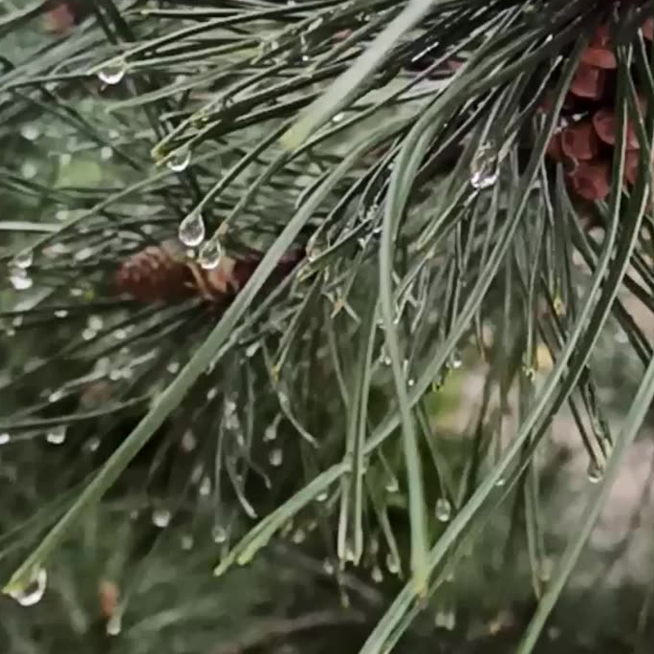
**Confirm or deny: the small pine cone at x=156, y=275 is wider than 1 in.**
no

